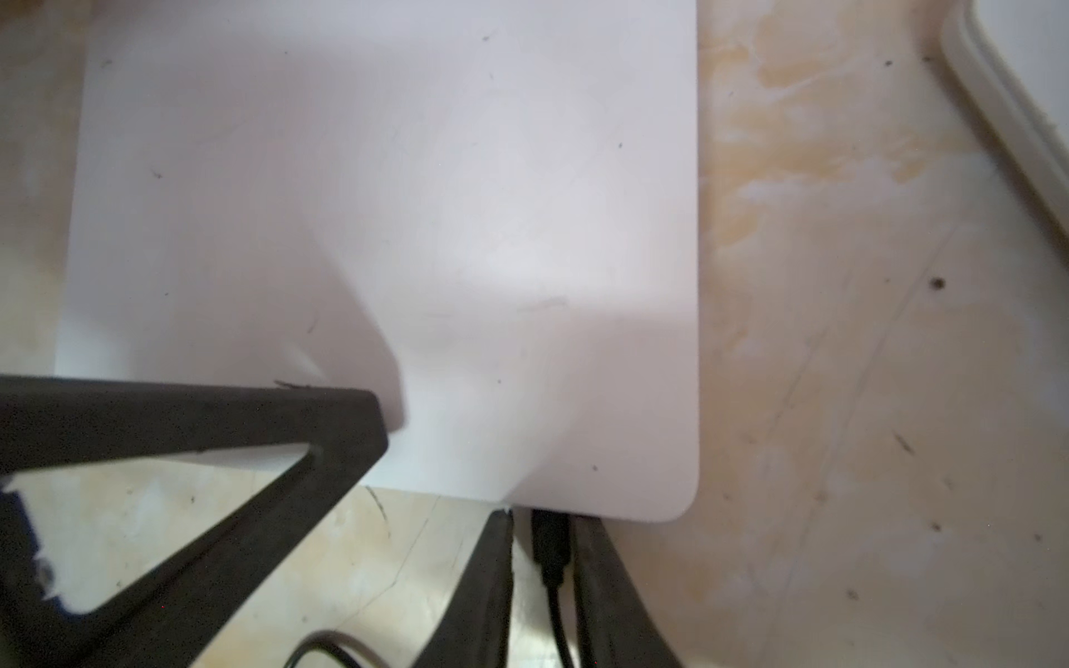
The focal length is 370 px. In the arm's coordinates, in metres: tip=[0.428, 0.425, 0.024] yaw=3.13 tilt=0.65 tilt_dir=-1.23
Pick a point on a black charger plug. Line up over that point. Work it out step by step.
Black charger plug: pixel (549, 544)
Spot straight below the gripper: (539, 542)
Offset right in the image ≈ 0.003 m
Offset up in the image ≈ 0.000 m
Image right, in the arm's axes = (cos(yaw), sin(yaw)) = (cos(3.13), sin(3.13)) = (-1.000, 0.012)
Image up, in the arm's axes = (-sin(yaw), cos(yaw)) = (-0.012, -1.000)
Move = offset right · image right + offset up · image up = 0.003 · (-1.000, 0.012) + 0.000 · (-0.012, -1.000) = (-0.003, 0.000) m
Target = tip + move = (0.428, 0.425) + (-0.003, 0.000) = (0.425, 0.425) m
Distance to move = √((-0.003)² + 0.000²) = 0.003 m
Lined up to begin with (within 0.02 m)? 0.003 < 0.02, so yes
